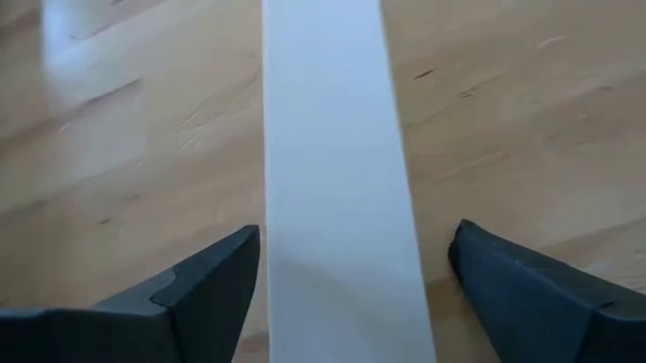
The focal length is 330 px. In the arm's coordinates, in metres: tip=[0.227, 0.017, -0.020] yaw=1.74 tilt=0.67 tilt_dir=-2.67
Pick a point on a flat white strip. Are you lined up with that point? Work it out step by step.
Flat white strip: at (338, 182)
Spot straight below the gripper: (355, 241)
Error right in the image ~ -0.004 m
Error up in the image ~ 0.018 m
Image right, in the arm's axes = (cos(yaw), sin(yaw)) = (cos(1.74), sin(1.74)) = (-0.168, 0.986)
Image up, in the arm's axes = (-sin(yaw), cos(yaw)) = (-0.986, -0.168)
Move = error right * image right + error up * image up = -0.004 * (-0.168, 0.986) + 0.018 * (-0.986, -0.168) = (-0.017, -0.007) m
Goal = tip + move = (0.227, 0.017) + (-0.017, -0.007) = (0.210, 0.010) m
Length of the move = sqrt((-0.017)**2 + (-0.007)**2) = 0.018 m
Lined up (within 0.02 m)? 0.018 < 0.02, so yes
